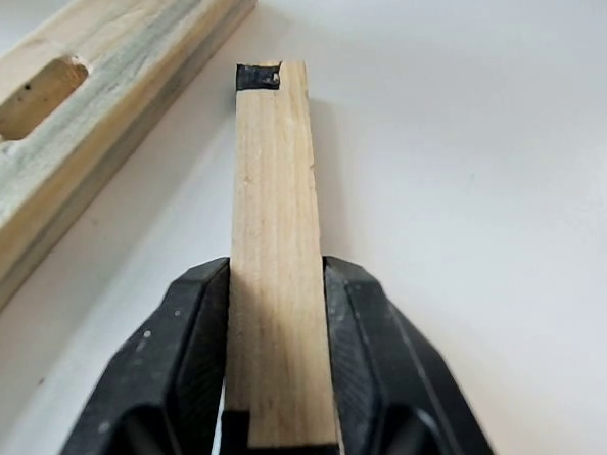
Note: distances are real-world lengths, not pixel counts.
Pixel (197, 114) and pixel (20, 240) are 8.0cm apart.
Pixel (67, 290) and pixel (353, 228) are 9.7cm apart.
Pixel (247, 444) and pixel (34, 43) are 14.7cm apart.
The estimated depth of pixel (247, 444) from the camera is 6.6cm.
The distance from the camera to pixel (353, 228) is 11.7cm.
